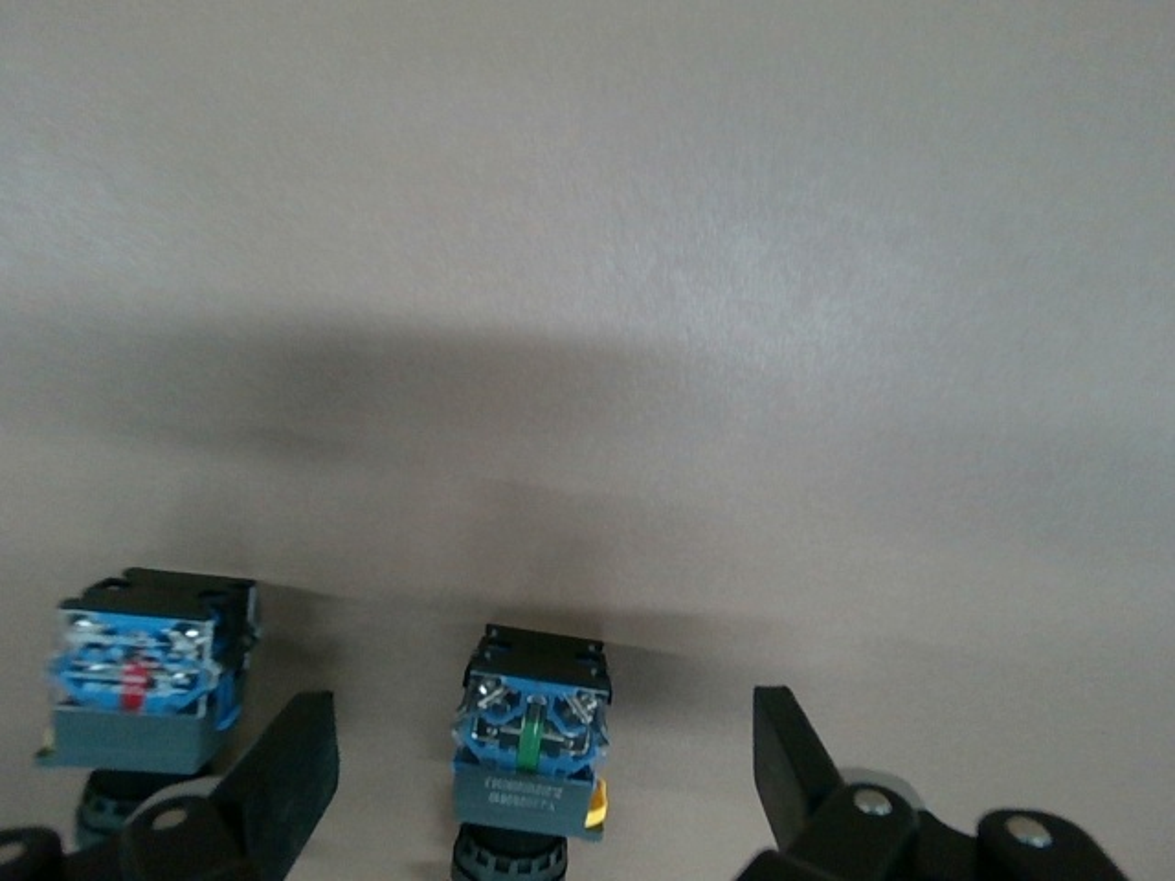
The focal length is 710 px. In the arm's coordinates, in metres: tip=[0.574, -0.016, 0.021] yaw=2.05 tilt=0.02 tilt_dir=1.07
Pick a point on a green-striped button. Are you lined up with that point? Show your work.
Green-striped button: pixel (533, 742)
Going straight down, the gripper lands at: (545, 689)
Error right in the image ≈ -0.003 m
Error up in the image ≈ -0.013 m
Image right, in the arm's axes = (cos(yaw), sin(yaw)) = (cos(2.05), sin(2.05)) = (-0.461, 0.887)
Image up, in the arm's axes = (-sin(yaw), cos(yaw)) = (-0.887, -0.461)
Move = error right × image right + error up × image up = -0.003 × (-0.461, 0.887) + (-0.013) × (-0.887, -0.461) = (0.013, 0.003) m
Goal = tip + move = (0.574, -0.016) + (0.013, 0.003) = (0.587, -0.013) m
Distance to move = √(0.013² + 0.003²) = 0.013 m
Lined up (within 0.02 m)? 0.013 < 0.02, so yes
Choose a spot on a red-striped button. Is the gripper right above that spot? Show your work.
Red-striped button: pixel (140, 681)
Going straight down, the gripper lands at: (545, 689)
Error right in the image ≈ -0.092 m
Error up in the image ≈ 0.006 m
Image right, in the arm's axes = (cos(yaw), sin(yaw)) = (cos(2.05), sin(2.05)) = (-0.461, 0.887)
Image up, in the arm's axes = (-sin(yaw), cos(yaw)) = (-0.887, -0.461)
Move = error right × image right + error up × image up = -0.092 × (-0.461, 0.887) + 0.006 × (-0.887, -0.461) = (0.037, -0.084) m
Goal = tip + move = (0.574, -0.016) + (0.037, -0.084) = (0.611, -0.100) m
Distance to move = √(0.037² + (-0.084)²) = 0.092 m
Lined up (within 0.02 m)? 0.092 ≥ 0.02, so no
